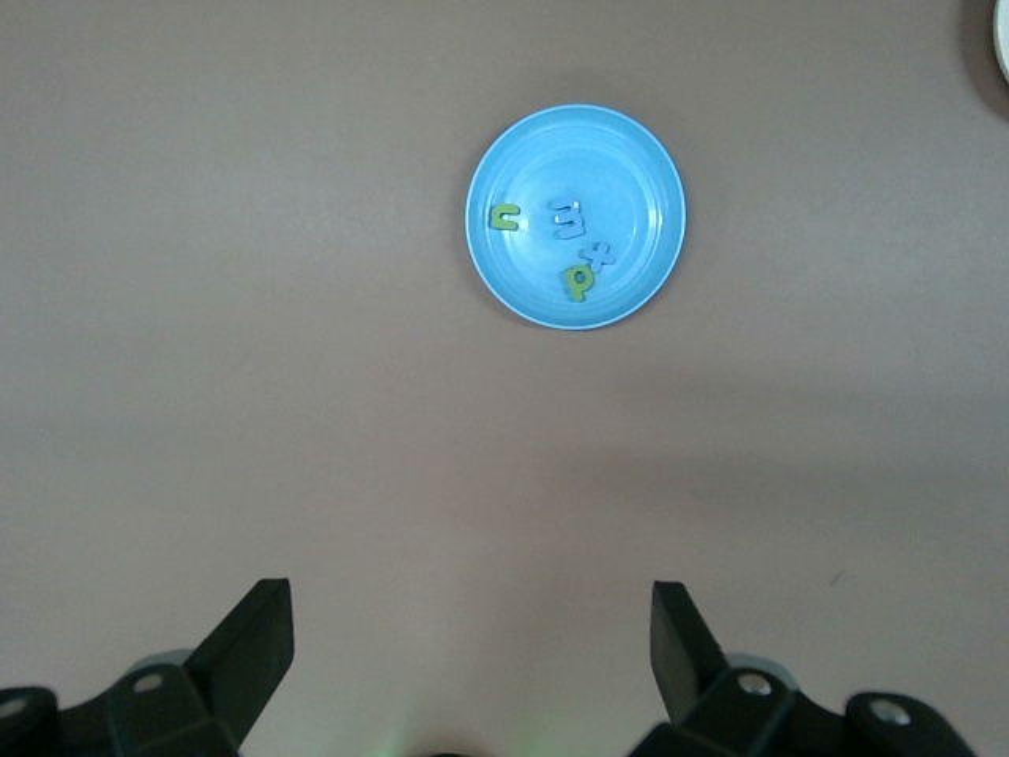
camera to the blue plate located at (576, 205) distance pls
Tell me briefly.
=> The blue plate located at (576, 205) sits 22.4 in from the camera.
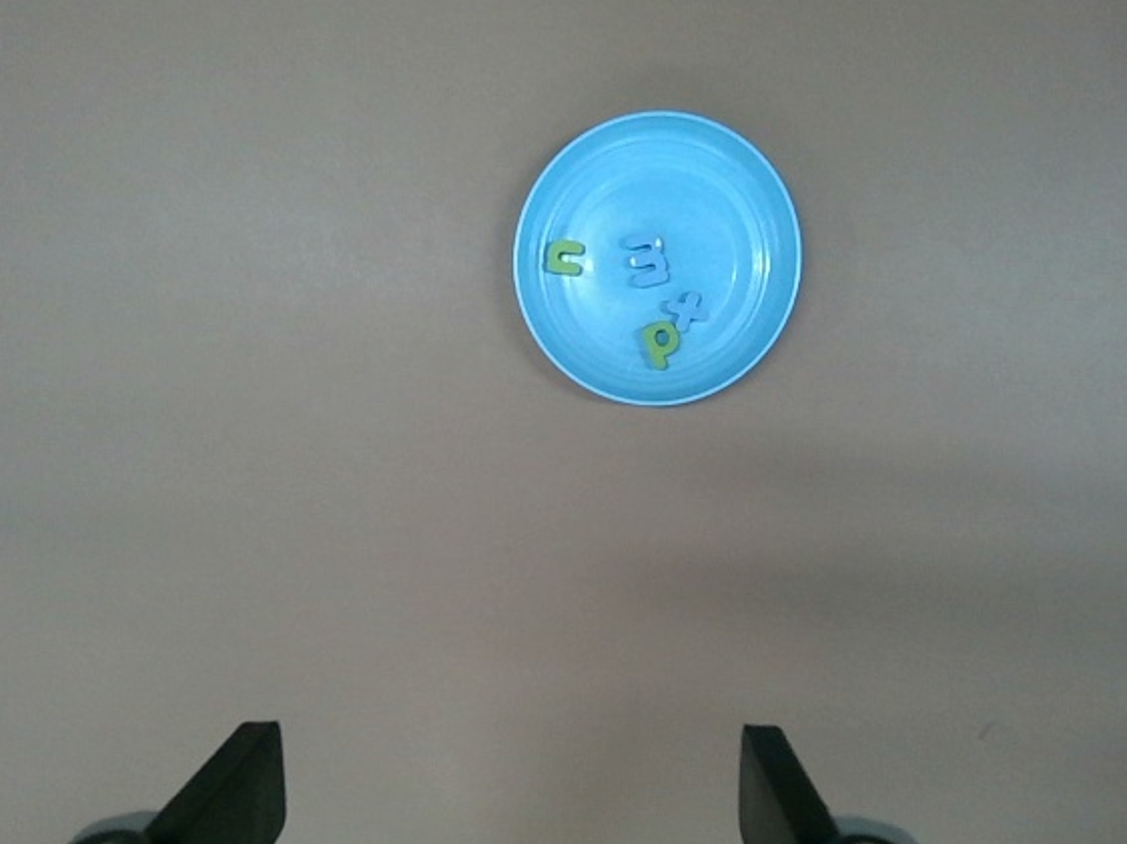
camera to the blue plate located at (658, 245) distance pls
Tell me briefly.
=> The blue plate located at (658, 245) sits 21.8 in from the camera.
